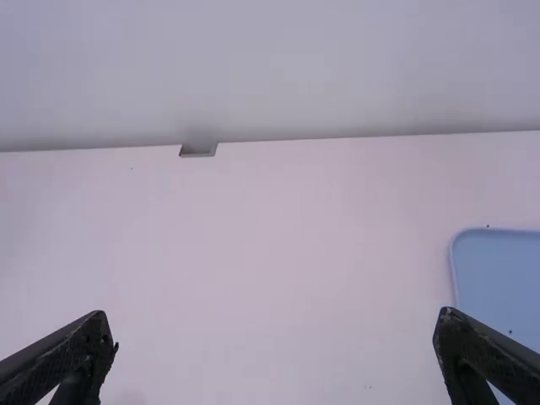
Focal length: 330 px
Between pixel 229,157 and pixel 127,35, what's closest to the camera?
pixel 127,35
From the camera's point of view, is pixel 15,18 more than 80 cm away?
no
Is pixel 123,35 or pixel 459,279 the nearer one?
pixel 459,279
